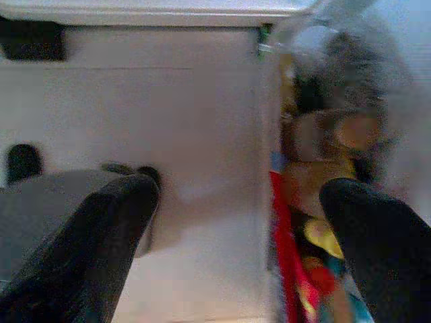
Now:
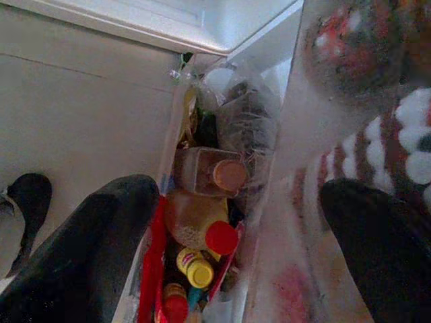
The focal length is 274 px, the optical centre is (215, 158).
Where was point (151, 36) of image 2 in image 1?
[227, 15]
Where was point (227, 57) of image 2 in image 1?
[312, 14]
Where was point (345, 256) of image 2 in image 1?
on the gripper
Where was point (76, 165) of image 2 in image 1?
[176, 156]
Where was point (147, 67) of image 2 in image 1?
[227, 49]
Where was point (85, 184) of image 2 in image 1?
[186, 173]
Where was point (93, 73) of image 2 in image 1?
[179, 67]
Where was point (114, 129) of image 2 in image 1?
[204, 117]
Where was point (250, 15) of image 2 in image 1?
out of view
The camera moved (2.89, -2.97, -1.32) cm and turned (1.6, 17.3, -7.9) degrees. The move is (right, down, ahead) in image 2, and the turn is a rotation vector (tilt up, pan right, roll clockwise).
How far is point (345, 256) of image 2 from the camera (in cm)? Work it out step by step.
In image 1: it moves with the camera, so can't triangulate
Depth by eye ≈ 9.7 cm
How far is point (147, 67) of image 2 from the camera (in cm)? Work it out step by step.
In image 1: (227, 49)
Lens distortion: small
Without the rotation = (227, 49) rotated by (-1.6, -17.3, 7.9) degrees = (158, 52)
Parallax in y = 52 - 67 = -15 px
Pixels from centre = 52 - 158 = -106 px
Depth = (focal length · move down - pixels from centre · move ahead) / parallax = (274 · (-2.97) - (-106) · (-1.32)) / (-15) = (-813.78 - 139.92) / (-15) = -953.7 / (-15) = 63.6 cm
